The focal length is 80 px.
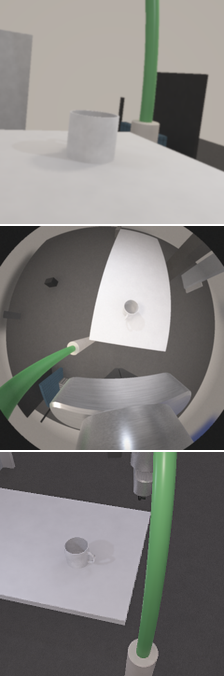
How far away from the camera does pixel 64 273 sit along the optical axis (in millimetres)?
1301

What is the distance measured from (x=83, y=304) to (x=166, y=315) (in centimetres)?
136.2

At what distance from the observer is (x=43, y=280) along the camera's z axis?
128.1 centimetres

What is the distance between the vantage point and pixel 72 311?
139.2 centimetres

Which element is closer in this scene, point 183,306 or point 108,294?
point 108,294

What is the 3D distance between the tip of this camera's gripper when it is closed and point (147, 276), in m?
0.690

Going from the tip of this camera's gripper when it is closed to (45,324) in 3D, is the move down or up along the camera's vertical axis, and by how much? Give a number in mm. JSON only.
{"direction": "up", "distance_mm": 359}

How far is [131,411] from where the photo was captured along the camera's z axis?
0.088 feet

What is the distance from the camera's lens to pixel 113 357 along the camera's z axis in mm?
1480

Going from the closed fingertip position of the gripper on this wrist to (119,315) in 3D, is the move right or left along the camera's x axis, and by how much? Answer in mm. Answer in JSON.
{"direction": "right", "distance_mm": 33}

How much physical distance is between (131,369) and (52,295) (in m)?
2.354

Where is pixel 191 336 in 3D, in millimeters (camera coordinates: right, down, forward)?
(2184, -49, 1505)

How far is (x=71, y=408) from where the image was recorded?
35 millimetres

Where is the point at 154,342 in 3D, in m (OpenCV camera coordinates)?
(0.296, 0.032, 0.521)

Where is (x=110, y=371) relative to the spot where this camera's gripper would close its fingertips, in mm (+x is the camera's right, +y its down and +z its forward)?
(-46, 580, 1364)

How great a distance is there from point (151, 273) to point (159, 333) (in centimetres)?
50.1

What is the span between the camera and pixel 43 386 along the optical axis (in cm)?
79.4

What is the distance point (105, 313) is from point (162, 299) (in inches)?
17.42

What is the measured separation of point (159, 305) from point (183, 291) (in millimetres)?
2117

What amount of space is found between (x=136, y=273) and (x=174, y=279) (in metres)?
2.058

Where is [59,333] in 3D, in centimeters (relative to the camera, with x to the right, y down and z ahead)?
(-105.1, -8.4, 141.7)

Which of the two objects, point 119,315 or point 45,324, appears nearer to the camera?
point 119,315

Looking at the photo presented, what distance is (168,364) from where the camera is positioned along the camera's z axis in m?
1.535

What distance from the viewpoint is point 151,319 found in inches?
20.00
